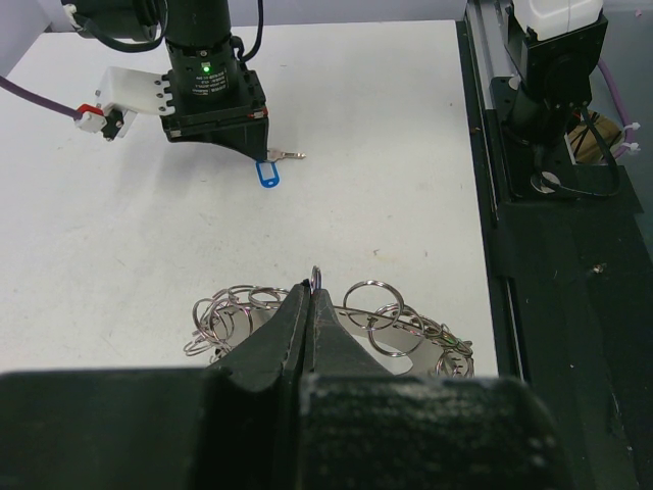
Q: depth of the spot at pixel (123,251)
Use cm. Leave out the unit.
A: 43.4
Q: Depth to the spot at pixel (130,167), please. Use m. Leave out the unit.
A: 0.500
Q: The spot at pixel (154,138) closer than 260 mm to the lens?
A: No.
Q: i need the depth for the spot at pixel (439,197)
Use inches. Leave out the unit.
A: 17.2
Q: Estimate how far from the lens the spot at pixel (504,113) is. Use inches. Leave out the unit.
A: 19.0
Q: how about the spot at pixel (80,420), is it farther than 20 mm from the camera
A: Yes.
